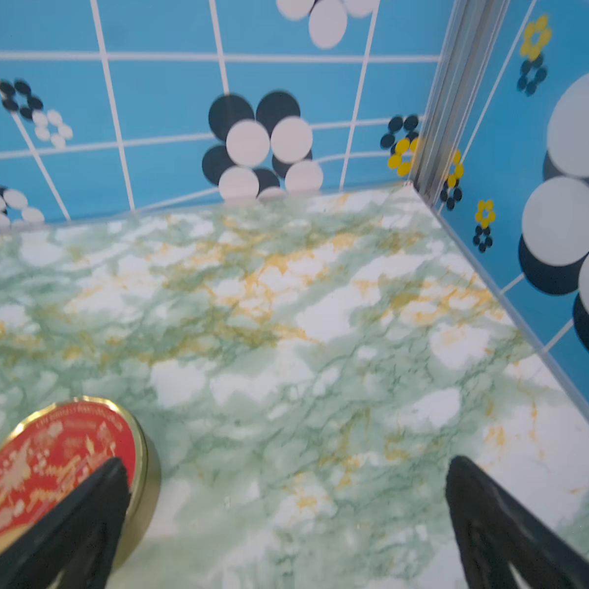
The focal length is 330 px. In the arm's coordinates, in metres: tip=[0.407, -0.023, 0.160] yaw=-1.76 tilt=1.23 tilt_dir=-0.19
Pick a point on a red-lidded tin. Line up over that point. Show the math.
Red-lidded tin: pixel (74, 434)
Going straight down, the gripper lands at: (280, 551)
Error right in the picture ≈ -0.129 m
Error up in the picture ≈ 0.051 m
Picture right, in the arm's axes = (cos(yaw), sin(yaw)) = (cos(-1.76), sin(-1.76)) = (-0.188, -0.982)
Picture up, in the arm's axes = (-sin(yaw), cos(yaw)) = (0.982, -0.188)
Move = error right · picture right + error up · picture up = -0.129 · (-0.188, -0.982) + 0.051 · (0.982, -0.188) = (0.074, 0.117) m
Goal = tip + move = (0.407, -0.023) + (0.074, 0.117) = (0.481, 0.094) m
Length of the move = √(0.074² + 0.117²) = 0.138 m
Lined up to begin with (within 0.02 m)? 0.138 ≥ 0.02, so no
